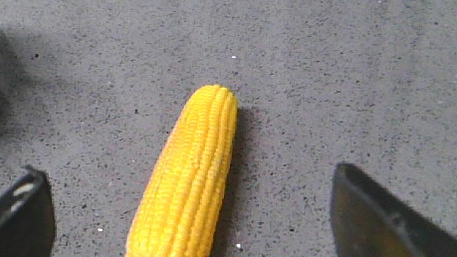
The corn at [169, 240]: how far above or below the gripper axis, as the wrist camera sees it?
Down 12.0 cm

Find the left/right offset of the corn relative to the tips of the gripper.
Left 0.9 cm

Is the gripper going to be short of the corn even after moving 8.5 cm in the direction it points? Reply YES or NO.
YES

